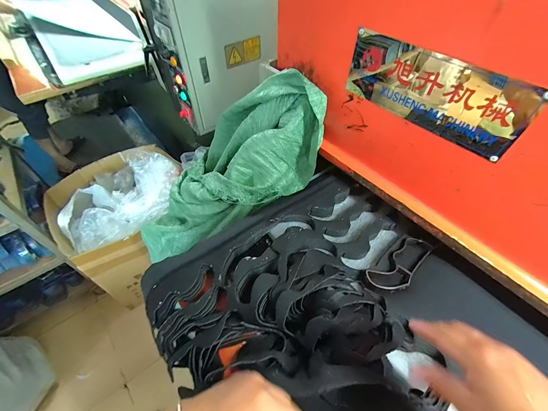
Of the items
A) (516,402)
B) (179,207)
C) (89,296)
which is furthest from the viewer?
(89,296)

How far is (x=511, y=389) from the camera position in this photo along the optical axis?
0.200 metres

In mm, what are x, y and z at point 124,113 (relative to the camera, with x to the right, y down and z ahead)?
(-1403, -869, 2398)

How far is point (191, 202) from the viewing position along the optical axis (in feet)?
2.276

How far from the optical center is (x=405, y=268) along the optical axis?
47.7cm

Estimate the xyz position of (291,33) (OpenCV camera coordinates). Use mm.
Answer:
(36, -352, 524)

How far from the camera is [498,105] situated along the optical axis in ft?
1.078

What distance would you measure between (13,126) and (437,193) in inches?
110.02

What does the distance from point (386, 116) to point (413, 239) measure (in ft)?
0.823

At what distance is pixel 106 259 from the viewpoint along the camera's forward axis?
1.062 m

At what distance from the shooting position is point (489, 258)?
0.422 m

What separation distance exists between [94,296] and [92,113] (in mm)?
1634

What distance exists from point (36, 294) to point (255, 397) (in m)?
1.474

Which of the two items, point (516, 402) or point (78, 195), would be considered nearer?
point (516, 402)

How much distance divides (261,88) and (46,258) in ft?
3.938

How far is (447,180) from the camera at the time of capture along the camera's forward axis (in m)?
0.428

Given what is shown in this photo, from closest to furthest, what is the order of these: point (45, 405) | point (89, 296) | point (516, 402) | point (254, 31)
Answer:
point (516, 402) → point (254, 31) → point (45, 405) → point (89, 296)

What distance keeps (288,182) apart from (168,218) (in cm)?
48.0

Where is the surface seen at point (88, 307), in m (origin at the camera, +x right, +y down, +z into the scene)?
(-1.014, 0.557, 1.394)

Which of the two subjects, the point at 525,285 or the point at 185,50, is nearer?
the point at 525,285

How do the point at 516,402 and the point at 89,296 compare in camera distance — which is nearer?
the point at 516,402

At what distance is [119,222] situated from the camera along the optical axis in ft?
3.435

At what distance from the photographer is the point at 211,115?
1044 mm
